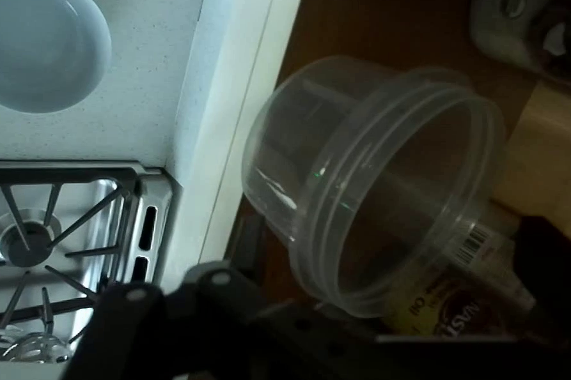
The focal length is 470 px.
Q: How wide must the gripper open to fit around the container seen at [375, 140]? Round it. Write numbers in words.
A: Eleven centimetres
